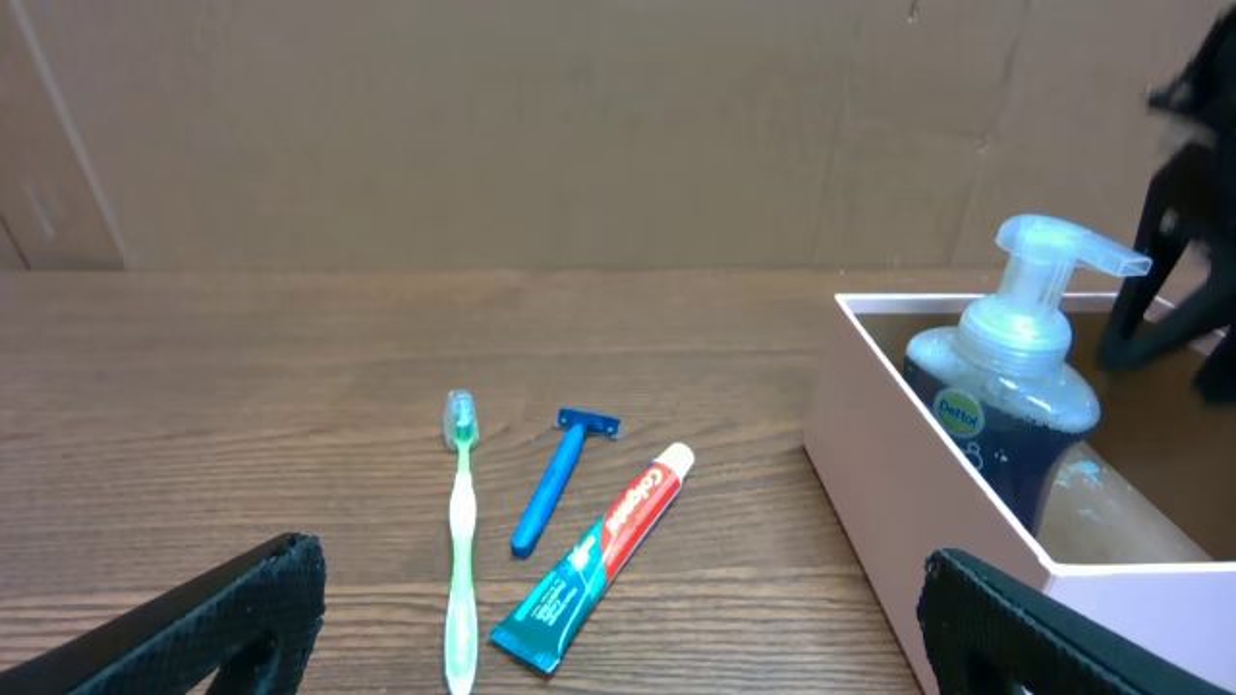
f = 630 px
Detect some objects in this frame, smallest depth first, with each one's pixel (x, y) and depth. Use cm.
soap pump bottle: [999, 381], 25.6 cm
white box: [900, 489], 26.4 cm
toothpaste tube: [541, 628], 26.5 cm
green toothbrush: [460, 417], 37.3 cm
blue razor: [576, 423], 39.1 cm

